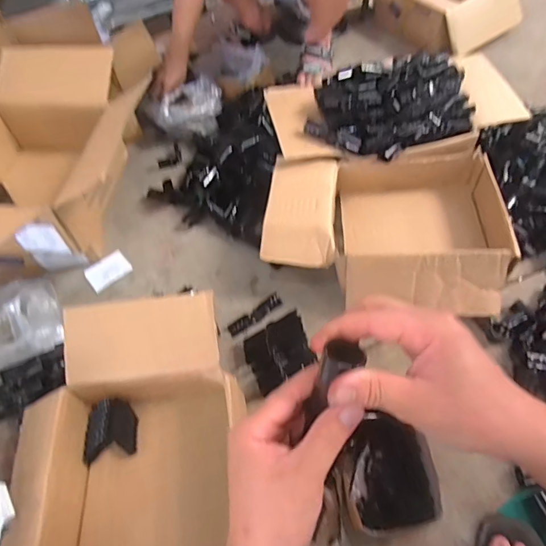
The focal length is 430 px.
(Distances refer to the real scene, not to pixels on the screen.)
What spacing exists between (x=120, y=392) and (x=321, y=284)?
449mm

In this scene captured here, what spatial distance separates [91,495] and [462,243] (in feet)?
2.82

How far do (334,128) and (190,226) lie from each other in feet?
1.34

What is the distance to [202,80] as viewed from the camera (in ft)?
3.87

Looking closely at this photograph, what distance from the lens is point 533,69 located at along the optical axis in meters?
1.33

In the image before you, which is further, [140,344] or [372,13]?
[372,13]

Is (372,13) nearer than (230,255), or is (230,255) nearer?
(230,255)

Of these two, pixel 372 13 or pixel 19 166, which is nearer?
pixel 19 166

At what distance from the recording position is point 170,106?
1163mm

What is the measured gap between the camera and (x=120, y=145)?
3.106 ft

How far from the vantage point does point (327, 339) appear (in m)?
0.31

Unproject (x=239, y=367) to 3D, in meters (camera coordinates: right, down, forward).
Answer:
(-0.069, 0.193, 0.871)

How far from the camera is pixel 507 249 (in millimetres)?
784

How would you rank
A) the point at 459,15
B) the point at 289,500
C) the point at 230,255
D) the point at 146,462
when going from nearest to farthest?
the point at 289,500
the point at 146,462
the point at 230,255
the point at 459,15

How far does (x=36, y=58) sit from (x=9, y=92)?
10.4 centimetres

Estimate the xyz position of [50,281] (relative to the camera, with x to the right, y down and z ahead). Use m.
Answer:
(-0.508, 0.020, 0.972)

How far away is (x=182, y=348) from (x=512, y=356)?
61.6 centimetres

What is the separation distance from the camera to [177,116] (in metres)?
1.17

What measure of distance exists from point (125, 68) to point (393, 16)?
34.83 inches

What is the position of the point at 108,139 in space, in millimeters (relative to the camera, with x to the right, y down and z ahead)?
(-342, -279, 886)

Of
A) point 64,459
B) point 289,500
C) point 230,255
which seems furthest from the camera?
point 230,255

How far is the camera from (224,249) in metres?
1.01

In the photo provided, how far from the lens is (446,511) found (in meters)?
0.71
